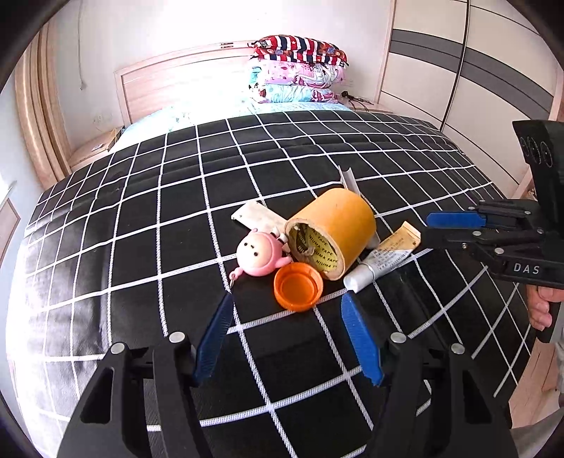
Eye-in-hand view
For the pink round toy and the black checked bedspread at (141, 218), which is farther from the camera? Reply in plain English.
It's the black checked bedspread.

For the orange cap and the flat white packet, which is farther from the camera? Reply in plain English.
It's the flat white packet.

For the yellow tape roll and the wooden headboard, which is farther from the camera? Reply in plain English.
It's the wooden headboard.

How much is the distance from the flat white packet at (259, 218) to the black checked bedspread? Reply in plain English.
Around 11.3 cm.

The orange cap — how wide is it in reality? Reply in plain English.
Probably around 3.0 cm.

